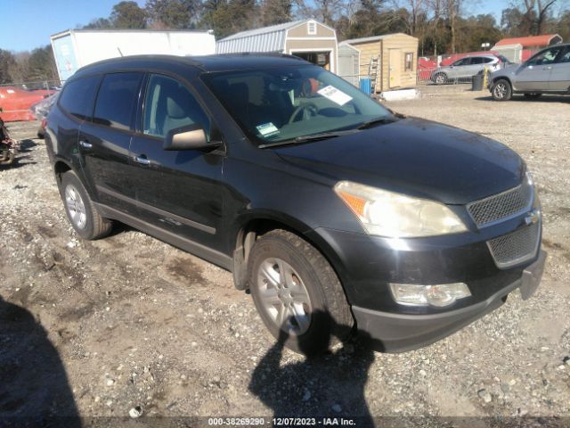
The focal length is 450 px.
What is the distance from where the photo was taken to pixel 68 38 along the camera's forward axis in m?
17.8

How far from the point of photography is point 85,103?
452cm

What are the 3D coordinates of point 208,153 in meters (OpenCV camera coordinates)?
(-0.52, -0.41, 3.09)

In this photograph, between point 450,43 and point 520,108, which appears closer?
point 520,108

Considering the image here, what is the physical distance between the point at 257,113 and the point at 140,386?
6.43 feet

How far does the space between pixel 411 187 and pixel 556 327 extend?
1611mm

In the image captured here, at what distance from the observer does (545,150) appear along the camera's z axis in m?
8.17

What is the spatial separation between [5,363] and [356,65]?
81.8ft

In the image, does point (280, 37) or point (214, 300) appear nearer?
point (214, 300)

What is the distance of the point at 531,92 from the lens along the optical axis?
15.9 metres

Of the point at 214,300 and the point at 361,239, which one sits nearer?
the point at 361,239

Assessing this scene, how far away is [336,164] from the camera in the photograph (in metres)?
2.61

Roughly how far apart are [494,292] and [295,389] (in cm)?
127

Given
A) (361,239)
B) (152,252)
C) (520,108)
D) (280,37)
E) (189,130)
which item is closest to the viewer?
(361,239)

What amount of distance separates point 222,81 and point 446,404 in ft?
8.52

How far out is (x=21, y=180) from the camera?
802 cm

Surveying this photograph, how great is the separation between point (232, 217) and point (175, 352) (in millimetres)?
1018

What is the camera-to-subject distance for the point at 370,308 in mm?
2438

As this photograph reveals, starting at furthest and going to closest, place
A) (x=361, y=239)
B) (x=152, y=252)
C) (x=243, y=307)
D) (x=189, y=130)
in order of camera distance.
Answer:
(x=152, y=252), (x=243, y=307), (x=189, y=130), (x=361, y=239)

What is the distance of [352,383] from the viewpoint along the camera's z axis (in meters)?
2.70

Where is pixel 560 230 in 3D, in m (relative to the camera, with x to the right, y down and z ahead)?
(2.77, 0.17, 4.51)

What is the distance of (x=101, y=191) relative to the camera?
14.3 ft

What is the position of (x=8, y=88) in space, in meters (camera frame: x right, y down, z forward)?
(-11.39, -5.15, 18.48)
